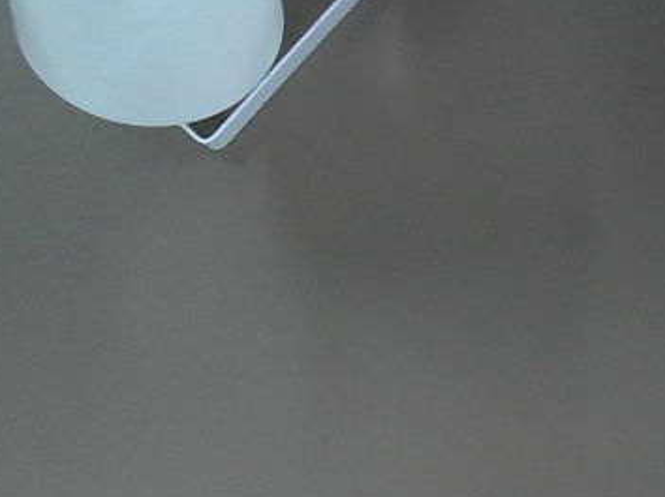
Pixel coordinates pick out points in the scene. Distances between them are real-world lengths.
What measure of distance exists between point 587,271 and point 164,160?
0.16 meters

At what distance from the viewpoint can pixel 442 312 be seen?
0.32 metres

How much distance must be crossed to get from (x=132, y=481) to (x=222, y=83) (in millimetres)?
159

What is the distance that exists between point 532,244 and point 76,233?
6.78 inches

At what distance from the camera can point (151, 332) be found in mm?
335

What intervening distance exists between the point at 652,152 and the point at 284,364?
6.08 inches

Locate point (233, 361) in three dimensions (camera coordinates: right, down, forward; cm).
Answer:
(-3.7, 4.2, 32.9)

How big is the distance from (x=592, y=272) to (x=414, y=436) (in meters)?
0.09

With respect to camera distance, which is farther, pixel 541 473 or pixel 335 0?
pixel 335 0

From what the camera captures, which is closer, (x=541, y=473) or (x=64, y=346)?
(x=541, y=473)

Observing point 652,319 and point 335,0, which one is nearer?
point 652,319

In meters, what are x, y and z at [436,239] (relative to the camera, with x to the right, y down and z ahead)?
(0.038, -0.003, 0.318)

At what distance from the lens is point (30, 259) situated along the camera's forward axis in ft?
1.14

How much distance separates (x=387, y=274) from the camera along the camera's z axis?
320mm

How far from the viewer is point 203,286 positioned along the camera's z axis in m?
0.33

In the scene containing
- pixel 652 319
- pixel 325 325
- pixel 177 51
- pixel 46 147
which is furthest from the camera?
pixel 46 147

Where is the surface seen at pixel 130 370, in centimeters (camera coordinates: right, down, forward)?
(-7.6, 4.6, 33.6)

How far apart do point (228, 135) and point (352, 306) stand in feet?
0.26

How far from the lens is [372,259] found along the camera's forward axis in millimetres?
322

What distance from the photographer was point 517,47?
1.047ft

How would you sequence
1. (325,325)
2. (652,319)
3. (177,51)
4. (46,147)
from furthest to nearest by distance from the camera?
(46,147) > (325,325) > (652,319) > (177,51)

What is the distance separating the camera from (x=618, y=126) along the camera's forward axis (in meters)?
0.31

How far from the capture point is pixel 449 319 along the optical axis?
0.32 meters
